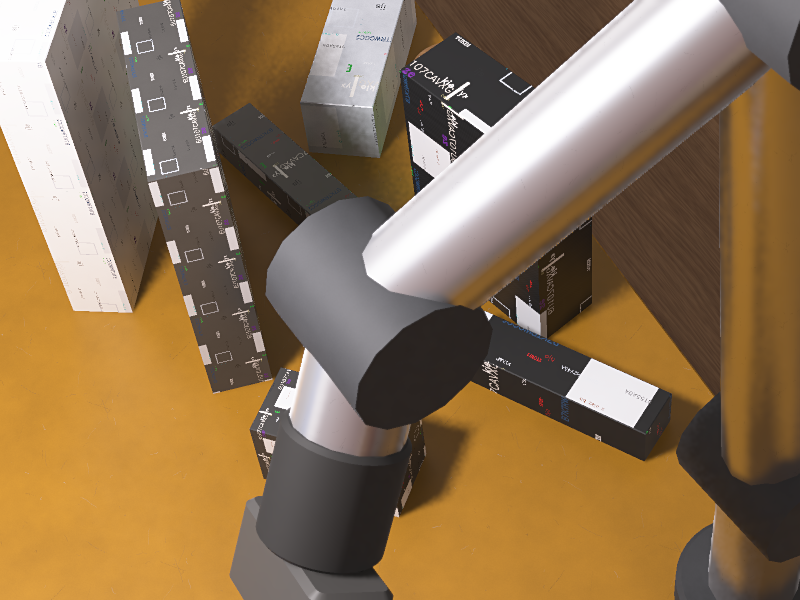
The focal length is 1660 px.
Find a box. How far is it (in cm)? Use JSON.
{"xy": [574, 389], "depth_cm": 134.2}
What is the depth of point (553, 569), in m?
1.289
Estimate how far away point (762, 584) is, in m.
1.170
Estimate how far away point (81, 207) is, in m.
1.374
